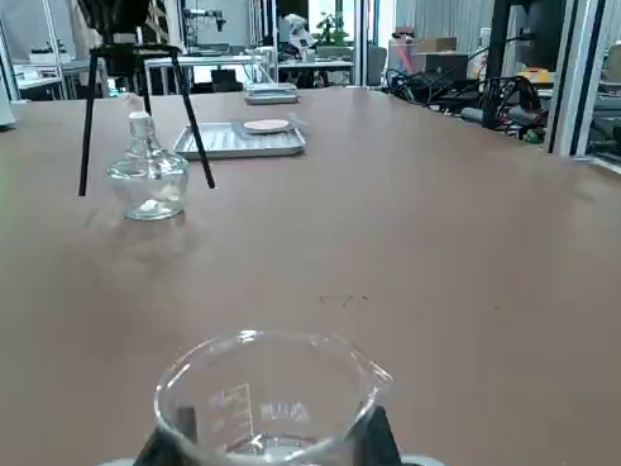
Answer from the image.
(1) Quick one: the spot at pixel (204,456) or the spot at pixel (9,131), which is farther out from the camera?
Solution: spot at pixel (9,131)
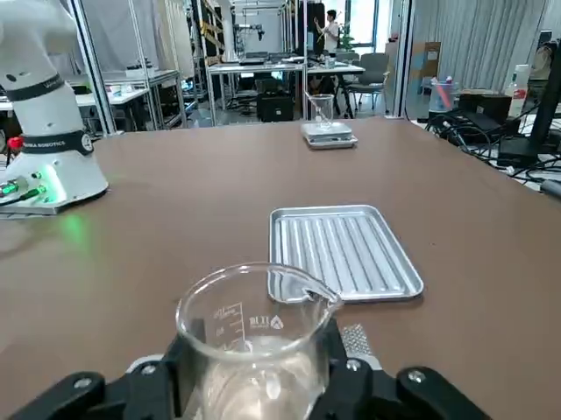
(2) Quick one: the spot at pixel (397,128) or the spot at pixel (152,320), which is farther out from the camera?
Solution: spot at pixel (397,128)
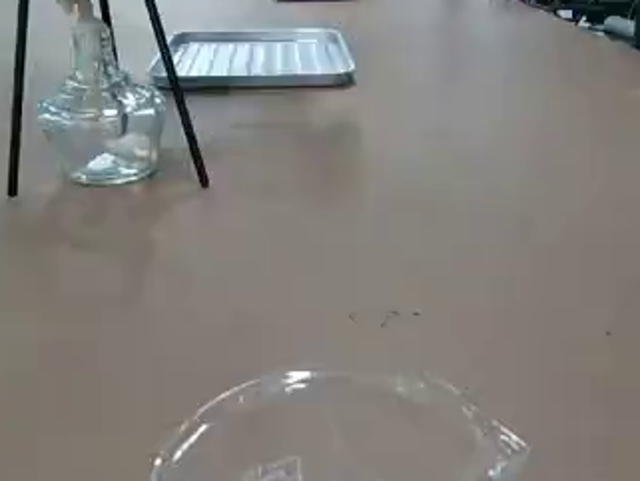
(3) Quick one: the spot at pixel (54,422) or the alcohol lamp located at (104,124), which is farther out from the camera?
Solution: alcohol lamp located at (104,124)
